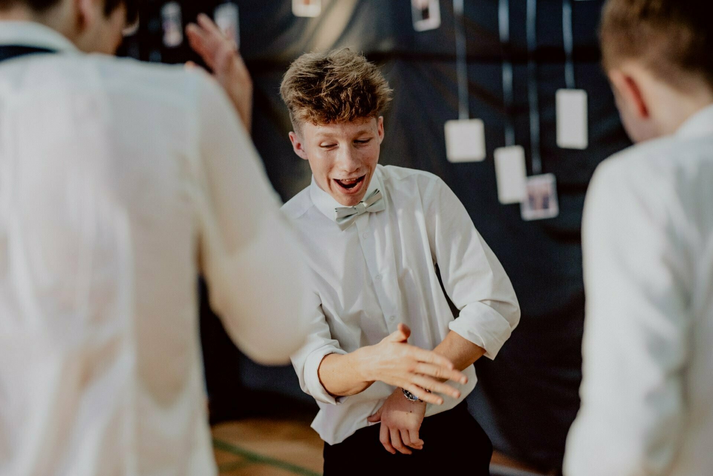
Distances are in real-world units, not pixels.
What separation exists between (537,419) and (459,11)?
2.12 meters

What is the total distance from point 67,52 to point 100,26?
11 centimetres

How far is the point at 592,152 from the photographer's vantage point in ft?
10.9

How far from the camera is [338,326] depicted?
187cm

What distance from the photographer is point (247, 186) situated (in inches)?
37.9

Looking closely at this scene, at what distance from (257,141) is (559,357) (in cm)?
232

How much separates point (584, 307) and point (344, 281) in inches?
75.4

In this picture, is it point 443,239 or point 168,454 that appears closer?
point 168,454

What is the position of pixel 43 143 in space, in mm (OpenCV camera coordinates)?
(-405, -122, 869)

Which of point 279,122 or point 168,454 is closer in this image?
point 168,454

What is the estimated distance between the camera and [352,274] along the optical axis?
1.89m

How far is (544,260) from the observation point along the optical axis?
3426 mm

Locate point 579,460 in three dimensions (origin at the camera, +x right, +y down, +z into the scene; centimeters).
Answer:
(32, 32, 97)

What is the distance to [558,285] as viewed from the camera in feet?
11.1

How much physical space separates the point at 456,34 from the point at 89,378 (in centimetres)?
298

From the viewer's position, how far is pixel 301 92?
1891 mm

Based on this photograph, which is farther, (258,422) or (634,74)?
(258,422)

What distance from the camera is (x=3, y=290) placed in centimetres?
88

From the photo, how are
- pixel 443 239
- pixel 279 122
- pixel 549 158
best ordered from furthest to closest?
1. pixel 279 122
2. pixel 549 158
3. pixel 443 239

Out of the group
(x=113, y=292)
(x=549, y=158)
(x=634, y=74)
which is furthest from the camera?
(x=549, y=158)

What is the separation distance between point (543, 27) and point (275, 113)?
174cm

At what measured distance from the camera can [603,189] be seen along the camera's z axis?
985 millimetres

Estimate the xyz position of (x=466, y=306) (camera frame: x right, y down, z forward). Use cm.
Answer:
(30, 19, 182)
